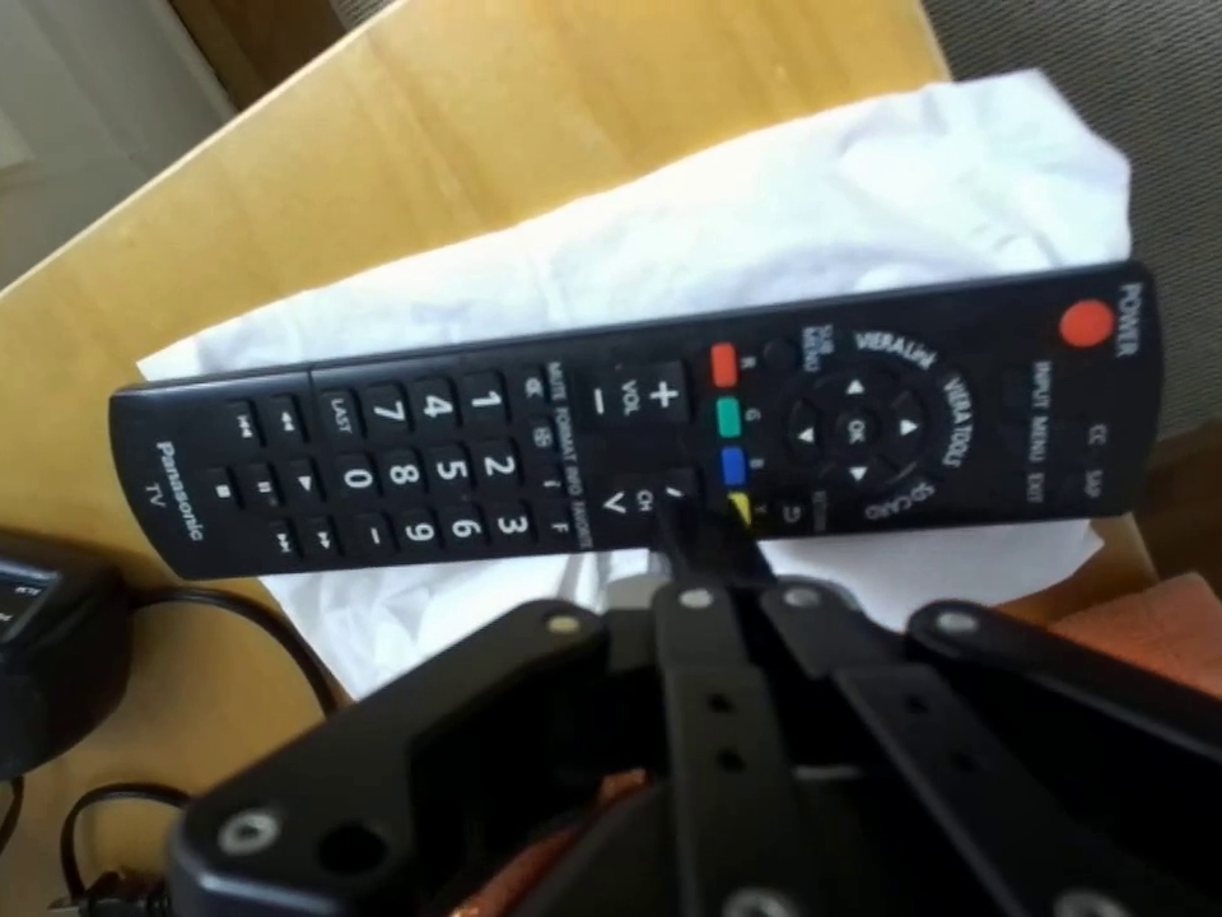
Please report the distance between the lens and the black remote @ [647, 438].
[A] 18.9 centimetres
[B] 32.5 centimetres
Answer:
A
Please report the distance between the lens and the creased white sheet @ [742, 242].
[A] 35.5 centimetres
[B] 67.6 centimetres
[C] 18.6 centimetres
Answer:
C
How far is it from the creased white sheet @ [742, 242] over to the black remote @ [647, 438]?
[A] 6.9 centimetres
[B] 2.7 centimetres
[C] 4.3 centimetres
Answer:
C
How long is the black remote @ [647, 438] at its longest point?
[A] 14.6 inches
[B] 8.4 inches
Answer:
B
